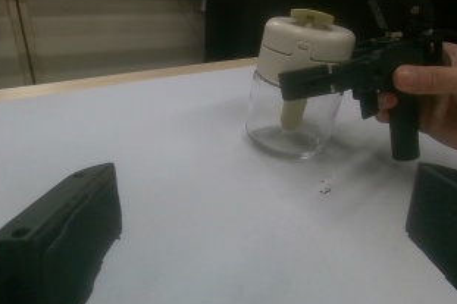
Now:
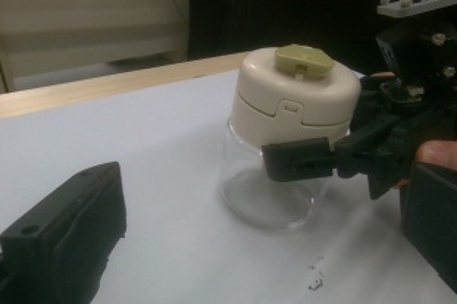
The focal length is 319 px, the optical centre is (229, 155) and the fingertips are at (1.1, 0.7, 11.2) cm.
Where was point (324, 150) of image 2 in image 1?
[324, 71]
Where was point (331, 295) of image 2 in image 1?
[337, 197]
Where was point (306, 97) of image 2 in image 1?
[314, 38]
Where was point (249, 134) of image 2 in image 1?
[271, 73]
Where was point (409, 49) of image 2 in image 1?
[388, 0]
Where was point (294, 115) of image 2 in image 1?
[305, 52]
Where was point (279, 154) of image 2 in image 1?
[291, 78]
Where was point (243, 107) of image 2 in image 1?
[267, 53]
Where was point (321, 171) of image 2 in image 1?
[322, 87]
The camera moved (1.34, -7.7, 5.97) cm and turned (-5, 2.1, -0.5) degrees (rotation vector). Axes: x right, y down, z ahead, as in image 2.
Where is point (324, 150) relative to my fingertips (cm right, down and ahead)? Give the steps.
In image 1: (324, 71)
Lens distortion: small
With the camera's turn undone = (324, 71) rotated by (5, -2.1, 0.5) degrees = (315, 42)
Parallax in y = 42 − 150 = -108 px
Pixels from centre = 42 − 155 = -113 px
Depth = (focal length × move down − pixels from centre × move ahead) / parallax = (319 × (-7.7) − (-113) × 5.97) / (-108) = (-2456.3 − (-674.61)) / (-108) = -1781.69 / (-108) = 16.5 cm
Right of the camera = (x − centre x) × depth / focal length = (324 − 229) × 16.5 / 319 = 4.9 cm
Down from the camera = (y − centre y) × depth / focal length = (150 − 155) × 16.5 / 319 = -0.3 cm
Offset = (right, down, depth) − fingertips = (4.9, -0.3, 16.5) − (1.1, 0.7, 11.2) = (3.8, -1.0, 5.3) cm
If I closed now, would that point be between the fingertips? no
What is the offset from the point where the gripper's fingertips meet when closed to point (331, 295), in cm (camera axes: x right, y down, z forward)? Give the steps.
In image 1: (337, 197)
Lens distortion: small
With the camera's turn undone = (337, 197) rotated by (5, -2.1, 0.5) degrees = (323, 169)
Parallax in y = 169 − 295 = -126 px
Pixels from centre = 169 − 155 = 14 px
Depth = (focal length × move down − pixels from centre × move ahead) / parallax = (319 × (-7.7) − 14 × 5.97) / (-126) = (-2456.3 − 83.58) / (-126) = -2539.88 / (-126) = 20.2 cm
Right of the camera = (x − centre x) × depth / focal length = (331 − 229) × 20.2 / 319 = 6.5 cm
Down from the camera = (y − centre y) × depth / focal length = (295 − 155) × 20.2 / 319 = 8.9 cm
Offset = (right, down, depth) − fingertips = (6.5, 8.9, 20.2) − (1.1, 0.7, 11.2) = (5.4, 8.2, 9.0) cm
If I closed now, would that point be between the fingertips? no
